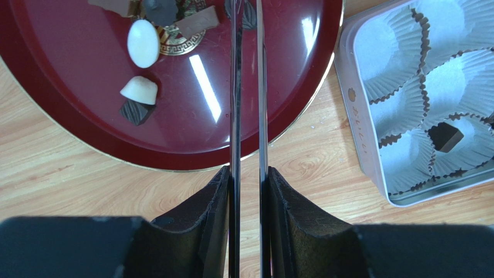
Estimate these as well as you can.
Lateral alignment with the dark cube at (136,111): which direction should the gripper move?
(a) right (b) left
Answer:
b
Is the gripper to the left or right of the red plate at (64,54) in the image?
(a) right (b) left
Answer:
a
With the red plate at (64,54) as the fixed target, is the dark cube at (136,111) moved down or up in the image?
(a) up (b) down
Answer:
a
